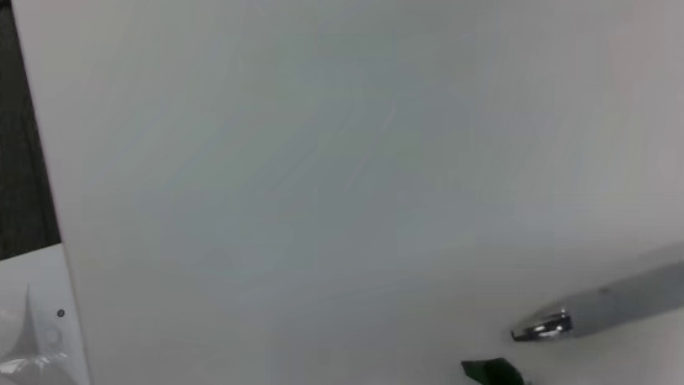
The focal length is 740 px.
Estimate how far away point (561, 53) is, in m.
0.226
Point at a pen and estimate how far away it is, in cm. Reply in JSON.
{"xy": [615, 301], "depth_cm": 20.4}
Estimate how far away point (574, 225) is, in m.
0.215
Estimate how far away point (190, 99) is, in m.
0.234
